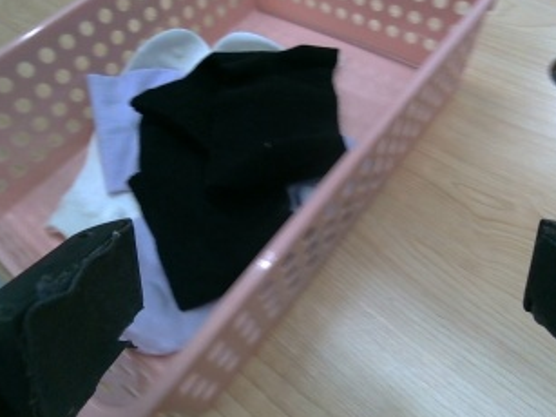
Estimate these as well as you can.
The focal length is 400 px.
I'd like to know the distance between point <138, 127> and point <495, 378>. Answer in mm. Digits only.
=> 248
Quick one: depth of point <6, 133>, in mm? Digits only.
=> 245
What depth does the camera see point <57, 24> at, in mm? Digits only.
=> 238
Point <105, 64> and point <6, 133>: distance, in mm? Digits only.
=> 76
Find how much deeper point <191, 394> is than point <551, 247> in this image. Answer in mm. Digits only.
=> 80
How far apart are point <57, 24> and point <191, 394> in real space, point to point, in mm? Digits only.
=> 222
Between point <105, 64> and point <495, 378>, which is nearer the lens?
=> point <495, 378>
